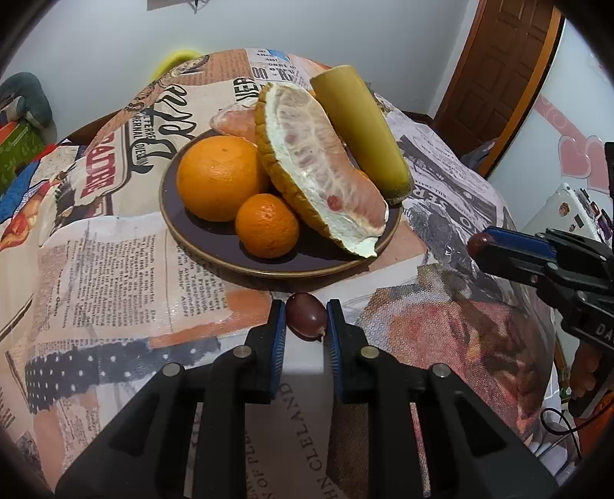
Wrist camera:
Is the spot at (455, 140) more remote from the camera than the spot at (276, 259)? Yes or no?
yes

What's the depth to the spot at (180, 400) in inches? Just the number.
2.1

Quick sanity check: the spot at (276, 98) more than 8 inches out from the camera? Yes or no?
no

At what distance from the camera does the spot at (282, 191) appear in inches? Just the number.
4.7

